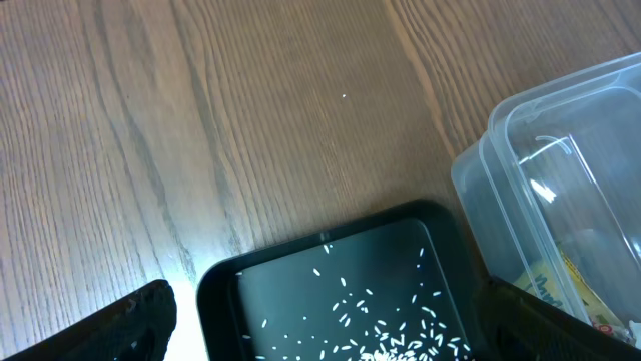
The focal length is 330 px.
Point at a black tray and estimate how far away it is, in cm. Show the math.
Location: (263, 286)
Endpoints: (200, 282), (480, 279)
Apparent size = √((480 − 200)² + (282 − 279)²) = 280 px
Real size ≈ 20.5 cm
Distance = focal length × real size / apparent size = 330 × 20.5 / 280 = 24.2 cm
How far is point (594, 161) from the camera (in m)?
0.272
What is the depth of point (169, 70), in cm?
29.4
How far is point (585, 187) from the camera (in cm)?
26.9
